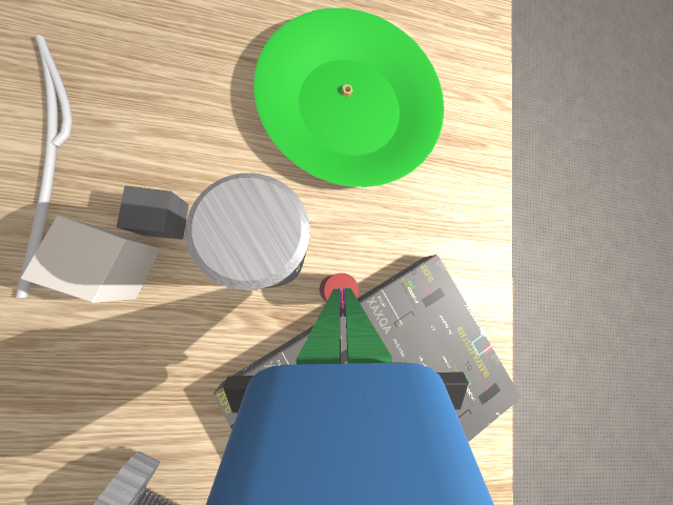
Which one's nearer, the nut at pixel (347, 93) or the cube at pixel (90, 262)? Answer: The cube
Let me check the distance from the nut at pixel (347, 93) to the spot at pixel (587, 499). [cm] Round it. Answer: 179 centimeters
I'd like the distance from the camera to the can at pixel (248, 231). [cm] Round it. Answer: 11 centimeters
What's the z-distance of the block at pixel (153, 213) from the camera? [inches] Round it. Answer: 8 inches
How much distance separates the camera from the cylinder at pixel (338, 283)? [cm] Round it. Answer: 20 centimeters
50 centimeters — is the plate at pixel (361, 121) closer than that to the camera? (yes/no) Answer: Yes
